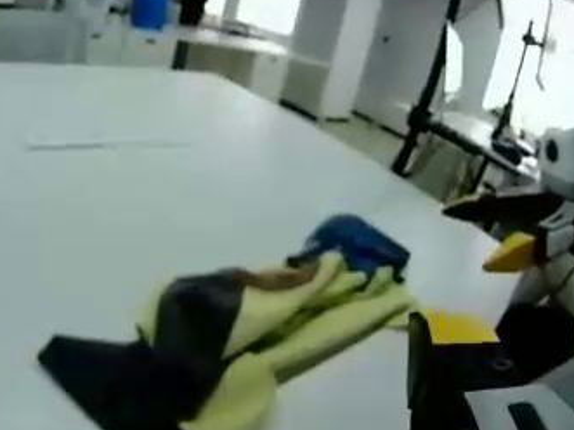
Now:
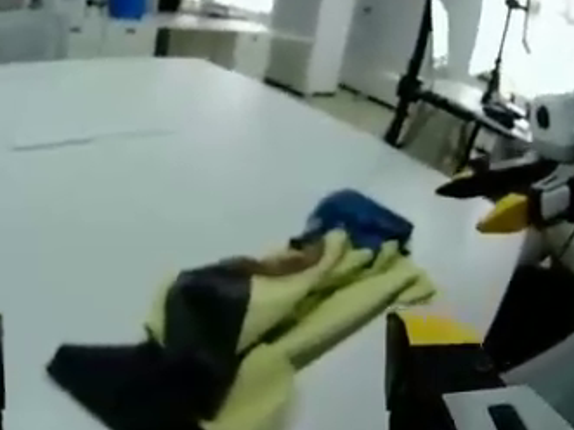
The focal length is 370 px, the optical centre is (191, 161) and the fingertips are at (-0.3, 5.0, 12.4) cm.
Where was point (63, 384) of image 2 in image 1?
[53, 374]
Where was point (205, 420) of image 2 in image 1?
[185, 421]
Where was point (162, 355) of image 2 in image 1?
[151, 355]
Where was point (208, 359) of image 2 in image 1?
[195, 363]
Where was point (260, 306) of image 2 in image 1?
[251, 317]
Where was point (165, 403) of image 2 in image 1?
[149, 401]
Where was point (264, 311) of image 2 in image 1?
[253, 322]
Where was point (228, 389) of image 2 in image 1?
[210, 393]
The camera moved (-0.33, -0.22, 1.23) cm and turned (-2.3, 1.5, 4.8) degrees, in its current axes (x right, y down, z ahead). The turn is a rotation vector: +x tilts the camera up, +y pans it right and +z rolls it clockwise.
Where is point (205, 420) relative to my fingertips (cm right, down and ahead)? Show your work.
In image 1: (185, 421)
Lens distortion: too large to triangulate
Estimated depth: about 18.5 cm
Right of the camera: about 0.8 cm
Down from the camera: about 15.8 cm
From the fingertips = (right, down, depth) - fingertips = (0.8, 15.8, 18.5) - (-0.3, 5.0, 12.4) = (1.1, 10.8, 6.1) cm
Would the fingertips close on that exact spot? no
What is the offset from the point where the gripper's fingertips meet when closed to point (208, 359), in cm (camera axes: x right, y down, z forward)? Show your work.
In image 1: (195, 363)
Lens distortion: too large to triangulate
Estimated depth: about 20.6 cm
Right of the camera: about 1.1 cm
Down from the camera: about 12.3 cm
From the fingertips = (right, down, depth) - fingertips = (1.1, 12.3, 20.6) - (-0.3, 5.0, 12.4) = (1.4, 7.3, 8.2) cm
Would the fingertips close on that exact spot? no
